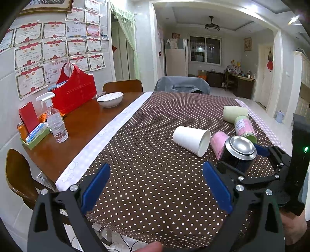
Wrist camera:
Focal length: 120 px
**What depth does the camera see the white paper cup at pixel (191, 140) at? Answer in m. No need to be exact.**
Approximately 0.28m.

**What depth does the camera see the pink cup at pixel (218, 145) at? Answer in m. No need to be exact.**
Approximately 0.27m.

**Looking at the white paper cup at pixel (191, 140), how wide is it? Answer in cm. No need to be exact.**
Approximately 6cm.

